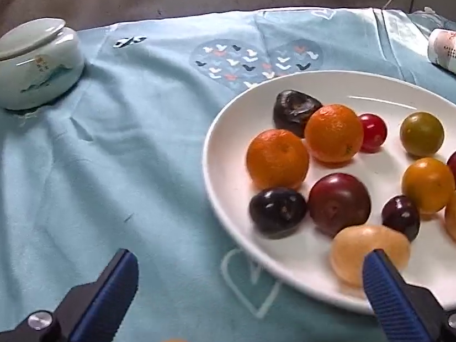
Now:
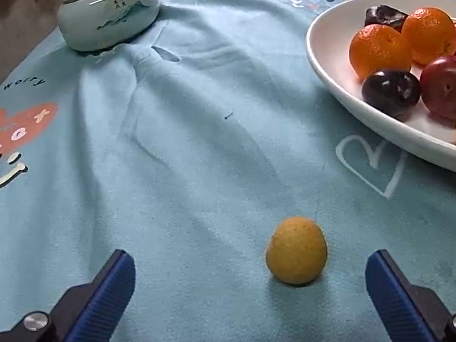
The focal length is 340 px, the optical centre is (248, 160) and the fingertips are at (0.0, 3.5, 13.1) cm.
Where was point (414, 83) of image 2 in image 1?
[300, 203]
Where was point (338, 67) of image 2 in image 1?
[235, 168]
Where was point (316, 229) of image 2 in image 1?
out of view
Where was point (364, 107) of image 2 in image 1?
[240, 238]
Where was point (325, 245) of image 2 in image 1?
out of view
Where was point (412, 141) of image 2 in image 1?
[280, 277]
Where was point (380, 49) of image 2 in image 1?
[274, 161]
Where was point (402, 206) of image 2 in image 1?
[274, 325]
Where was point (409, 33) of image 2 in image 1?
[311, 134]
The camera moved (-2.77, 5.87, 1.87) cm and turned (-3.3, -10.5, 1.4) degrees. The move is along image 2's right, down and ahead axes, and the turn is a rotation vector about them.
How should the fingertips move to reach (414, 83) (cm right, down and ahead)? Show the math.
Match in image 1: (300, 203)
Lens distortion: too large to triangulate
Estimated depth ≈ 17.6 cm
Right of the camera ≈ 9.6 cm
Down from the camera ≈ -4.5 cm
Offset = (right, down, depth) - fingertips = (9.6, -4.5, 17.6) - (0.0, 3.5, 13.1) = (9.6, -8.0, 4.5) cm
Is that point where the fingertips would close? no
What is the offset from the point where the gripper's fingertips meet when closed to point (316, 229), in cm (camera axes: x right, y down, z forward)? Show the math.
Match in image 1: out of view, so can't triangulate
Estimated depth ≈ 13.6 cm
Right of the camera = (x - centre x) × depth / focal length = (316 - 248) × 13.6 / 340 = 2.7 cm
Down from the camera = (y - centre y) × depth / focal length = (229 - 160) × 13.6 / 340 = 2.8 cm
Offset = (right, down, depth) - fingertips = (2.7, 2.8, 13.6) - (0.0, 3.5, 13.1) = (2.7, -0.7, 0.5) cm
Is that point where the fingertips would close? maybe
